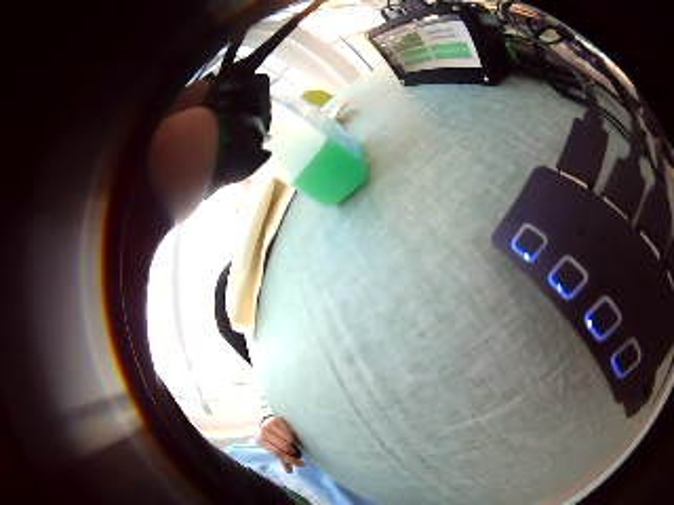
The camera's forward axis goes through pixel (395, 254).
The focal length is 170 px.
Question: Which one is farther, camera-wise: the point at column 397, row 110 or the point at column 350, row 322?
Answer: the point at column 397, row 110

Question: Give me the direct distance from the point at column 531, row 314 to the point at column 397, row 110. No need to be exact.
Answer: 22 cm

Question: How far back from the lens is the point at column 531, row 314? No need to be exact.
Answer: 7 cm

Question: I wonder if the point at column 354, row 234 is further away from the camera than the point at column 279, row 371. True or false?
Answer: false

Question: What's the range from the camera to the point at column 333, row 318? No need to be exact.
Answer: 13 cm

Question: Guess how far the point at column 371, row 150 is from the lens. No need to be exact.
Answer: 15 cm

